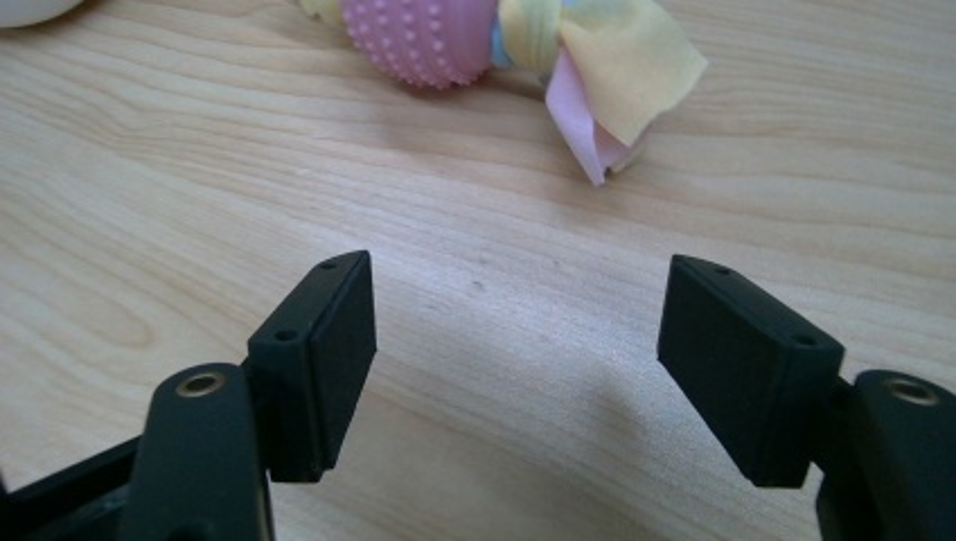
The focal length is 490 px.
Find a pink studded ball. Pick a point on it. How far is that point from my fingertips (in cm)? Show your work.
Where the fingertips would meet: pixel (515, 298), depth ~ 11.2 cm
Pink studded ball: pixel (422, 39), depth ~ 13.6 cm
Forward = object depth - fingertip depth = 13.6 - 11.2 = 2.4 cm
Right of the fingertips ~ -2.4 cm
Down from the fingertips ~ -7.1 cm
Distance = sqrt(forward**2 + right**2 + down**2) = sqrt(2.4**2 + (-2.4)**2 + (-7.1)**2) = 7.9 cm
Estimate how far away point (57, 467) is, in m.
0.11
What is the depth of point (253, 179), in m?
0.15
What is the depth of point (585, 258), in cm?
13.5
